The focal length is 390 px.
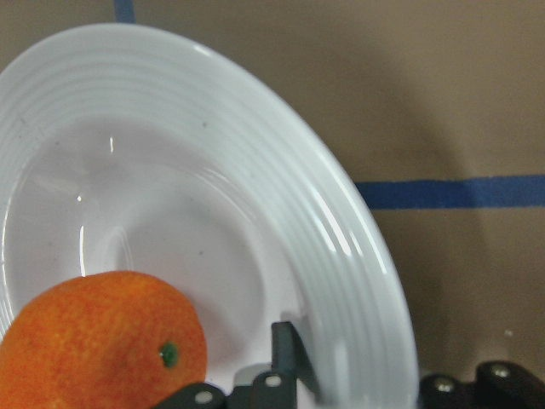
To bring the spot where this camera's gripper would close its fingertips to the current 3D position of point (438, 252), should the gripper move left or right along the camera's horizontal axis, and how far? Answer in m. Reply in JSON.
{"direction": "right", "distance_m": 0.044}

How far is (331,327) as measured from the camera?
118 millimetres

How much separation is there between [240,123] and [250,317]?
0.08 m

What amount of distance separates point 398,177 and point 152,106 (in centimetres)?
8.5

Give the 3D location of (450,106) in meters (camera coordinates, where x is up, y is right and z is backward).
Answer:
(0.030, 0.054, -0.122)

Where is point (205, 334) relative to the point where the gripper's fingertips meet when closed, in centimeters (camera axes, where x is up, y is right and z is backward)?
(0.2, -4.2, -1.3)

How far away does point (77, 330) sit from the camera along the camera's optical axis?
12.5 cm

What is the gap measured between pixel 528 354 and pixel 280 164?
0.336 feet

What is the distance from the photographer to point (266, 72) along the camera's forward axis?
0.14 meters

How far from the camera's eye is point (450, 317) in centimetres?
13.6

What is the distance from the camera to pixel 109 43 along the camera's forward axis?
128 millimetres

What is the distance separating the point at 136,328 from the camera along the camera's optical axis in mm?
134

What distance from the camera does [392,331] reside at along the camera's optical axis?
10.9cm

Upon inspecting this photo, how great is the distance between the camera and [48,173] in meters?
0.17

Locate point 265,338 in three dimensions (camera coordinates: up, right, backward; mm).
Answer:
(-54, -5, -156)

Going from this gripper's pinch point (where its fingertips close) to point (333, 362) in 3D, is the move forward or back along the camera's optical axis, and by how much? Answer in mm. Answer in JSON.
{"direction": "back", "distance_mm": 40}

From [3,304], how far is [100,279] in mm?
85

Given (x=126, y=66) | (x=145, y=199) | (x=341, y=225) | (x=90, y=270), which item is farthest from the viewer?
(x=90, y=270)

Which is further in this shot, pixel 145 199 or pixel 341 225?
pixel 145 199

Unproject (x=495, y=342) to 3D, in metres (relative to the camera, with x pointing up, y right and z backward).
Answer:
(-0.047, 0.073, -0.131)

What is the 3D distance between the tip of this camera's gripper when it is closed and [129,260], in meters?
0.09

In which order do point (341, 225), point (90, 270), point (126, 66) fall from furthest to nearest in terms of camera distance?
point (90, 270), point (126, 66), point (341, 225)

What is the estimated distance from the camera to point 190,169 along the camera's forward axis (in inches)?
5.65

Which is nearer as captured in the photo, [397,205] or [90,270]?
[397,205]

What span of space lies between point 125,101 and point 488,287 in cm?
13.6

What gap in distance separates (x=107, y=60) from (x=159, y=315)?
0.09m
